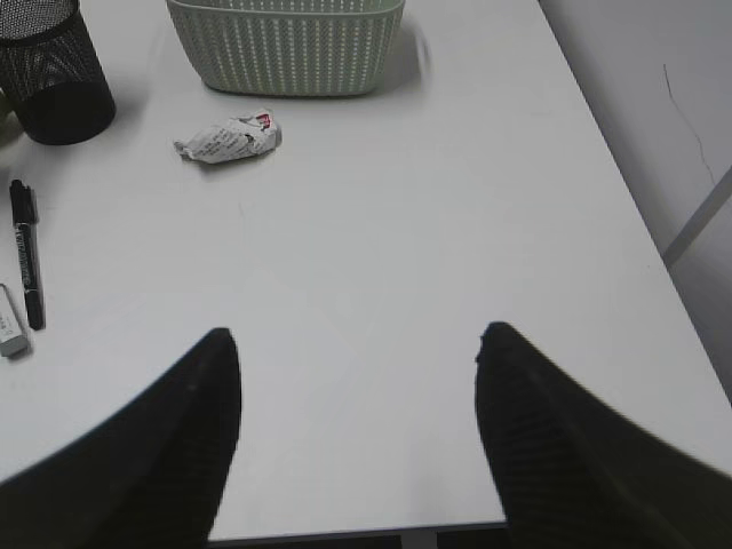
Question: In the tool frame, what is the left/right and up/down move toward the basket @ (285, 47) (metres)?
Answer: left 0.056; up 0.036

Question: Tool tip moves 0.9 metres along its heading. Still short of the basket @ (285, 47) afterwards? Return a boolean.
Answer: false

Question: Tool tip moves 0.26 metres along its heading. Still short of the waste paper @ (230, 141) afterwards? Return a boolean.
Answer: true

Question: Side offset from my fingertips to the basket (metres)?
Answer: left 0.056

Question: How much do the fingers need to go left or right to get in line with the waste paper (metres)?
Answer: left 0.098

